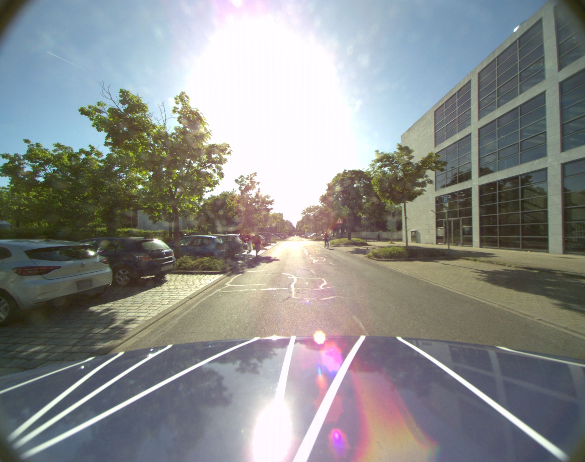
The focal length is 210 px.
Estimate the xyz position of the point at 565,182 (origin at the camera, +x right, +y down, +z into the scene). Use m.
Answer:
(15.71, -2.95, 11.89)

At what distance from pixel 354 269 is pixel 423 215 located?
20.1m

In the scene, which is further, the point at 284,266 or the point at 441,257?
the point at 441,257

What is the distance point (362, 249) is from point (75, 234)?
2114cm

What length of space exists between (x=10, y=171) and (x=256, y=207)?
1529 centimetres

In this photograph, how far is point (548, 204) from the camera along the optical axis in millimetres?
12509

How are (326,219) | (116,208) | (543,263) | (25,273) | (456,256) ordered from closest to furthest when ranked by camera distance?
(25,273), (543,263), (456,256), (116,208), (326,219)

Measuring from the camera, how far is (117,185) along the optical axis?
12.9 m

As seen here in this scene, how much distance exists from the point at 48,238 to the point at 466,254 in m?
24.5

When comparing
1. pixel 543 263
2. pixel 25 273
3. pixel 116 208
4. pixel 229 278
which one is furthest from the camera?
pixel 116 208

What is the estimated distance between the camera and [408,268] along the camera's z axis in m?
9.68

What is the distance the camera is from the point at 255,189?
20098 millimetres

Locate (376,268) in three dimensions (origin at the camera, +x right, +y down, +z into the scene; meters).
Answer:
(3.98, 1.70, 9.92)

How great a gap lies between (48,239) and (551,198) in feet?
93.1

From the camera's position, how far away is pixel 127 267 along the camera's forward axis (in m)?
5.87

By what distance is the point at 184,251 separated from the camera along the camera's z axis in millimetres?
10176

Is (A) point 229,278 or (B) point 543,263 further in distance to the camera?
(B) point 543,263

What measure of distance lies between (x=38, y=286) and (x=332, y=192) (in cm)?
2251

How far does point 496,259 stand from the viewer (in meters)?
11.1

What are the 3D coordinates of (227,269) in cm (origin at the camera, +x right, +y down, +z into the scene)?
(-281, 154, 869)

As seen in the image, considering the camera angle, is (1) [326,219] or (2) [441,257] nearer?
(2) [441,257]

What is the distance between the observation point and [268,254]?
16857mm

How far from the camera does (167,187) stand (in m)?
7.77
